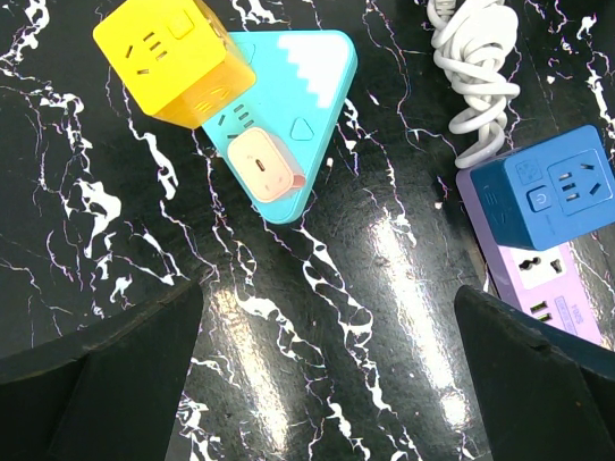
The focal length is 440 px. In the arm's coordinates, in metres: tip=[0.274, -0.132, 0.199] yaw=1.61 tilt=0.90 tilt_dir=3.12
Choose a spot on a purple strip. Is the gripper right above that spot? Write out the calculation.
Purple strip: at (532, 281)
Where the gripper would land: (314, 273)
Offset right in the image ≈ 0.155 m
Offset up in the image ≈ -0.003 m
Image right, in the arm's axes = (cos(yaw), sin(yaw)) = (cos(1.61), sin(1.61)) = (-0.039, 0.999)
Image up, in the arm's axes = (-sin(yaw), cos(yaw)) = (-0.999, -0.039)
Move = offset right * image right + offset up * image up = 0.155 * (-0.039, 0.999) + (-0.003) * (-0.999, -0.039) = (-0.003, 0.155) m
Goal = tip + move = (0.274, -0.132) + (-0.003, 0.155) = (0.271, 0.023) m
Distance to move = sqrt((-0.003)^2 + 0.155^2) = 0.155 m
Lined up (within 0.02 m)? 0.155 >= 0.02, so no
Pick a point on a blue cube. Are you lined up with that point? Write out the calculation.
Blue cube: at (549, 190)
Where the gripper would land: (314, 273)
Offset right in the image ≈ 0.131 m
Offset up in the image ≈ 0.053 m
Image right, in the arm's axes = (cos(yaw), sin(yaw)) = (cos(1.61), sin(1.61)) = (-0.039, 0.999)
Image up, in the arm's axes = (-sin(yaw), cos(yaw)) = (-0.999, -0.039)
Move = offset right * image right + offset up * image up = 0.131 * (-0.039, 0.999) + 0.053 * (-0.999, -0.039) = (-0.058, 0.129) m
Goal = tip + move = (0.274, -0.132) + (-0.058, 0.129) = (0.216, -0.003) m
Distance to move = sqrt((-0.058)^2 + 0.129^2) = 0.141 m
Lined up (within 0.02 m)? 0.141 >= 0.02, so no
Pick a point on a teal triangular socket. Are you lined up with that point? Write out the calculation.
Teal triangular socket: at (300, 87)
Where the gripper would land: (314, 273)
Offset right in the image ≈ -0.013 m
Offset up in the image ≈ 0.125 m
Image right, in the arm's axes = (cos(yaw), sin(yaw)) = (cos(1.61), sin(1.61)) = (-0.039, 0.999)
Image up, in the arm's axes = (-sin(yaw), cos(yaw)) = (-0.999, -0.039)
Move = offset right * image right + offset up * image up = -0.013 * (-0.039, 0.999) + 0.125 * (-0.999, -0.039) = (-0.124, -0.018) m
Goal = tip + move = (0.274, -0.132) + (-0.124, -0.018) = (0.150, -0.150) m
Distance to move = sqrt((-0.124)^2 + (-0.018)^2) = 0.125 m
Lined up (within 0.02 m)? 0.125 >= 0.02, so no
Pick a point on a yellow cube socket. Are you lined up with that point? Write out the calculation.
Yellow cube socket: at (175, 48)
Where the gripper would land: (314, 273)
Offset right in the image ≈ -0.081 m
Offset up in the image ≈ 0.126 m
Image right, in the arm's axes = (cos(yaw), sin(yaw)) = (cos(1.61), sin(1.61)) = (-0.039, 0.999)
Image up, in the arm's axes = (-sin(yaw), cos(yaw)) = (-0.999, -0.039)
Move = offset right * image right + offset up * image up = -0.081 * (-0.039, 0.999) + 0.126 * (-0.999, -0.039) = (-0.123, -0.086) m
Goal = tip + move = (0.274, -0.132) + (-0.123, -0.086) = (0.151, -0.218) m
Distance to move = sqrt((-0.123)^2 + (-0.086)^2) = 0.150 m
Lined up (within 0.02 m)? 0.150 >= 0.02, so no
